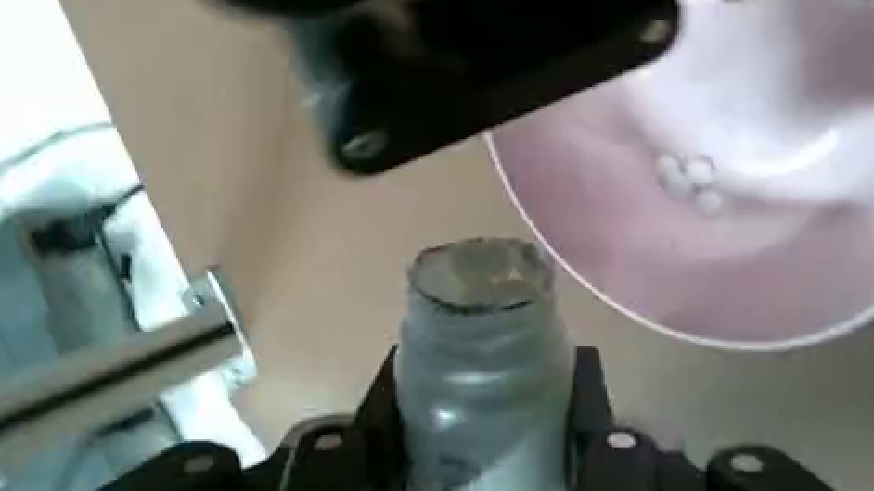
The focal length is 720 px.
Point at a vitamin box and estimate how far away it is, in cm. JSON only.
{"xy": [475, 410], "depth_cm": 11.6}
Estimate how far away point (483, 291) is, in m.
0.120
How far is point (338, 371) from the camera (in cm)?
44.9
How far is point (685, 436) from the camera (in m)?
0.349
